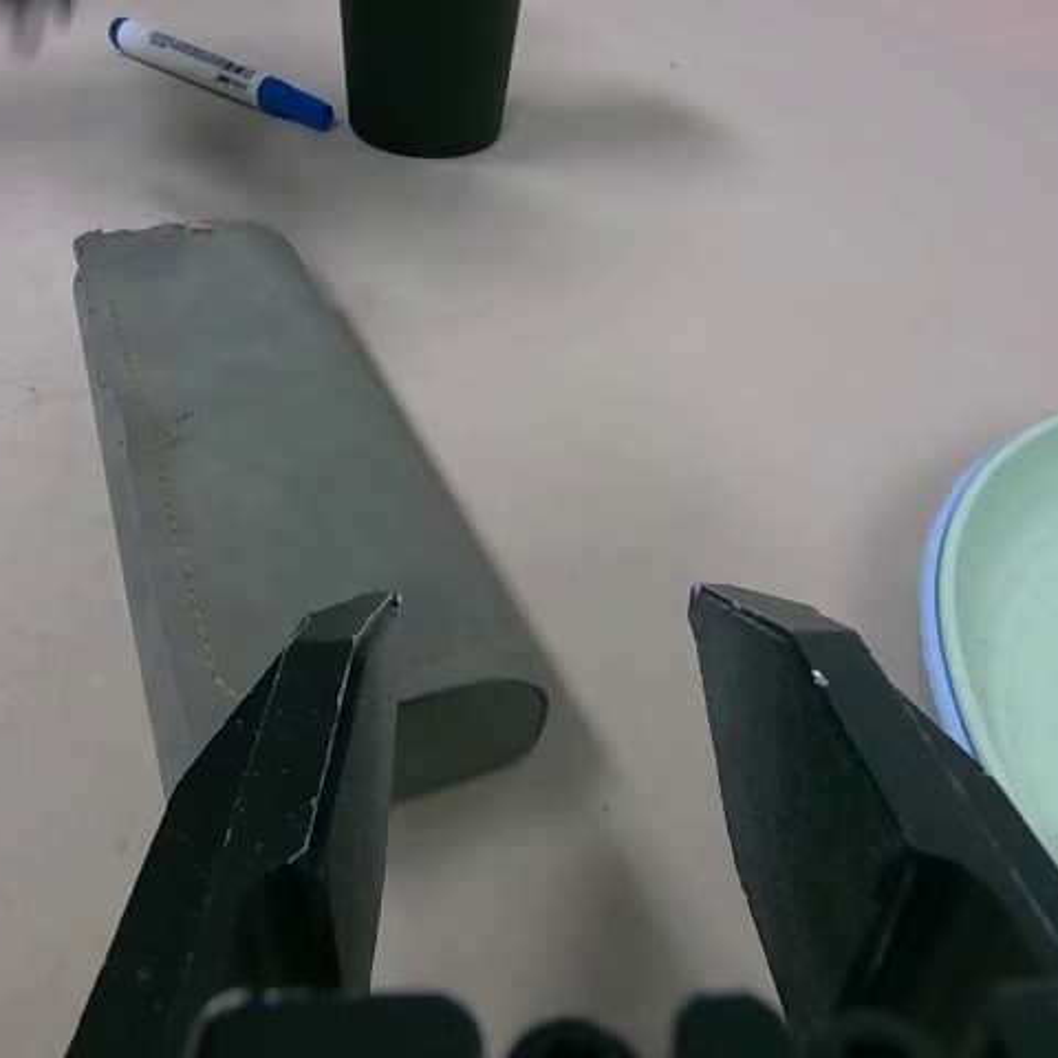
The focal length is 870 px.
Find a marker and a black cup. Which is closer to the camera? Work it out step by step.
Marker: at (146, 45), depth: about 32.9 cm
Black cup: at (426, 60), depth: about 28.3 cm
Compare the depths: 28.3 < 32.9
Closer: black cup
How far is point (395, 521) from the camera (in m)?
0.151
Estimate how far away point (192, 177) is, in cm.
28.0
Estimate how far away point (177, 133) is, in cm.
30.0
